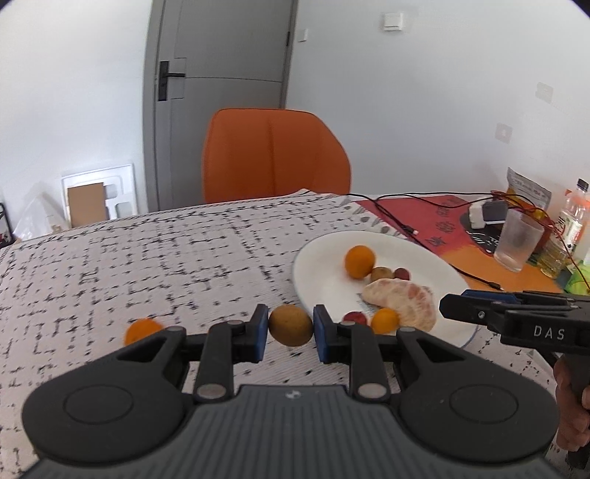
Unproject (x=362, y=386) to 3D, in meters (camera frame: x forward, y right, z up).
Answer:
(0.062, 0.018, -0.036)

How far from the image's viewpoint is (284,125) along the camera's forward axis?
0.772m

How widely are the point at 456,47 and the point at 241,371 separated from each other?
1048 mm

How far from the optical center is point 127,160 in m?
1.312

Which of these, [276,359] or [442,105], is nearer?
[276,359]

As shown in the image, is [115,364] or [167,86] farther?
[167,86]

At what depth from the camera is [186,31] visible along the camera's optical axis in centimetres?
108.0

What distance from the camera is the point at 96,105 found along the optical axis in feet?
3.465

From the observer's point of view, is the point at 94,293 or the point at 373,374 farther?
the point at 94,293

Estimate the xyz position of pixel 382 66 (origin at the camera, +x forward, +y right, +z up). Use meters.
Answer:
(0.911, 0.371, 0.738)

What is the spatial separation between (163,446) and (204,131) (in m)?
1.662

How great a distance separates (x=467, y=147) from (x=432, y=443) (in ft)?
3.057

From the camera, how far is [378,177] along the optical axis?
109.6 centimetres

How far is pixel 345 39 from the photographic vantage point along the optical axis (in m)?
1.034

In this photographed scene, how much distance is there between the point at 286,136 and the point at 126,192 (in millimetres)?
1115

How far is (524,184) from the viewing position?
501 millimetres

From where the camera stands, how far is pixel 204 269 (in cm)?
30.4
